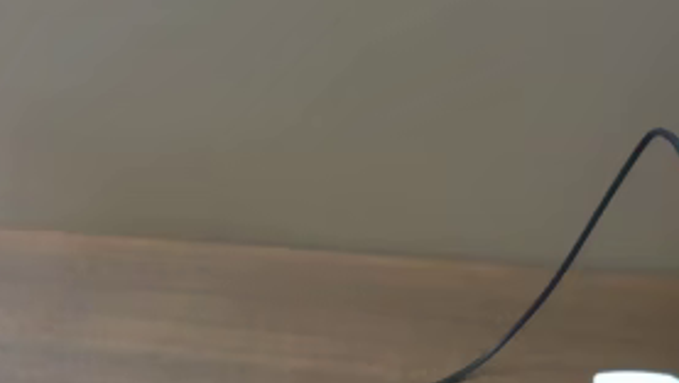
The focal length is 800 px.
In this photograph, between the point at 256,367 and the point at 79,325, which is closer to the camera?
the point at 256,367

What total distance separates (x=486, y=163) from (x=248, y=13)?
0.21 meters

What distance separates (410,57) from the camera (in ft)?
1.93

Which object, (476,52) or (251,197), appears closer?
(476,52)

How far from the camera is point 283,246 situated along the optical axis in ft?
2.13

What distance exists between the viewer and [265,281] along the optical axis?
58.9cm

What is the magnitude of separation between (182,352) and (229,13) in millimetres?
256

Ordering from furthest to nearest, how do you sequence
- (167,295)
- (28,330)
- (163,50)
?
(163,50), (167,295), (28,330)

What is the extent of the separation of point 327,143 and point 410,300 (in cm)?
14.4

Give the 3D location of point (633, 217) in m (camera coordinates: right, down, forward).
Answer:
(0.222, 0.020, 0.594)

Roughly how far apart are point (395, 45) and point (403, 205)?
122mm

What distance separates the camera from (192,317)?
0.54 meters

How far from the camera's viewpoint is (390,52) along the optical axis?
0.59 m

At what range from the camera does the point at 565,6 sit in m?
0.56

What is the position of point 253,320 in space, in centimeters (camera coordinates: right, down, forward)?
(-5.8, 8.8, 53.5)

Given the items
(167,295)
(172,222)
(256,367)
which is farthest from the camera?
(172,222)

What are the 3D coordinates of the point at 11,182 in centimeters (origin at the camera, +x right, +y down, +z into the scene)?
(-28.0, -0.6, 68.9)

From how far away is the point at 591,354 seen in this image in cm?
48.4

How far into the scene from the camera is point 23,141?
0.67 meters

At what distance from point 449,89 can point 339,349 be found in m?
0.21

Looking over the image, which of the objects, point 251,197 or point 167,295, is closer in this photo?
point 167,295

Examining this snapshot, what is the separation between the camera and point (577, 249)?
598 mm

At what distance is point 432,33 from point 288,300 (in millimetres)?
216
